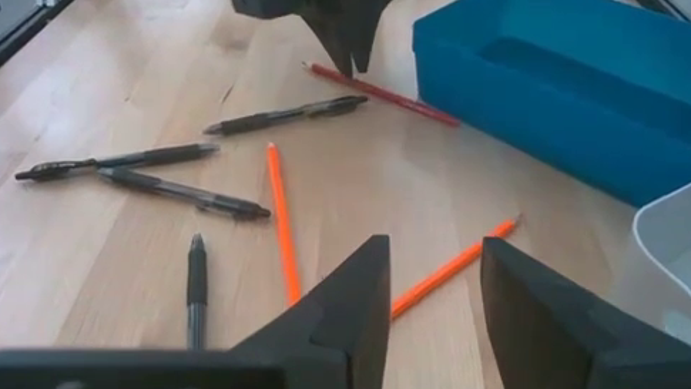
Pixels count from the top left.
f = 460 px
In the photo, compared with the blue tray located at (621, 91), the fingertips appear lower.
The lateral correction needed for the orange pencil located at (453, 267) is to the right.
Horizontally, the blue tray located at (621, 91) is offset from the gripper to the right.
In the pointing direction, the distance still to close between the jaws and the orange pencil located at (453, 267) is 16.2 cm.
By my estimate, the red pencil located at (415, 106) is 41.5 cm from the camera.
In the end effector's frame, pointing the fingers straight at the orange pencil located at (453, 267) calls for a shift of 2.9 cm right and 9.2 cm down.
